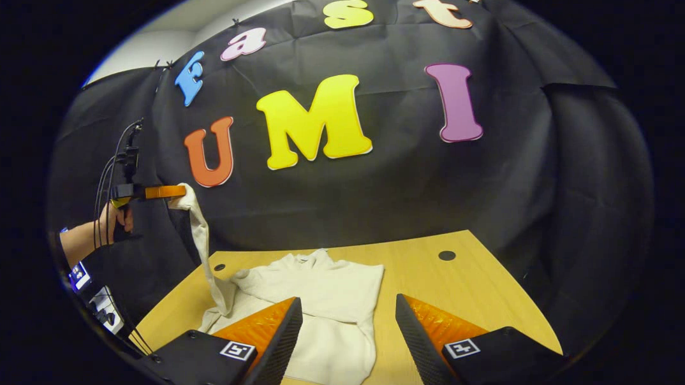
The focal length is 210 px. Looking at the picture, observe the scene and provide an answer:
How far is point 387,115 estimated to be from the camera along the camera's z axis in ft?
1.89

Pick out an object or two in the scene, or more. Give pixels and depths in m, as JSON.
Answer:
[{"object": "pale wooden table", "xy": [450, 292], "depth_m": 0.392}, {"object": "long cream sleeve", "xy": [203, 247], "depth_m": 0.357}, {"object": "cream-white knitted garment", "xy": [323, 317], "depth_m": 0.385}]

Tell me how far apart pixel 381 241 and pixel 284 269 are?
1.207 feet

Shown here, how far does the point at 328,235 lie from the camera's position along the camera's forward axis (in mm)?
737

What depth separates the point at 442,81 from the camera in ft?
1.69

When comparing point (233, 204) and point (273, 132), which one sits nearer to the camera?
point (273, 132)

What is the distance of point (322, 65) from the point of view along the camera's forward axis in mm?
567

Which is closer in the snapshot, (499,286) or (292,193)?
(499,286)

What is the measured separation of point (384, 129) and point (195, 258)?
1.20 metres

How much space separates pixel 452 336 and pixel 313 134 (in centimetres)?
64.3

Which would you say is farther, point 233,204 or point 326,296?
point 233,204

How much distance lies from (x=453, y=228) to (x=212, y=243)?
1.10m

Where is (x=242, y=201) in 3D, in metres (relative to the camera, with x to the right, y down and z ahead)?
(-0.397, 0.033, 0.746)

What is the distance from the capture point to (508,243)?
1.960 ft

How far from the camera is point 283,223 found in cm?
74.6

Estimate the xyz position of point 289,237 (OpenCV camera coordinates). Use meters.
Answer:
(-0.210, 0.197, 0.766)

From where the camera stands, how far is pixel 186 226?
853 mm

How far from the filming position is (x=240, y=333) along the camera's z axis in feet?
0.26
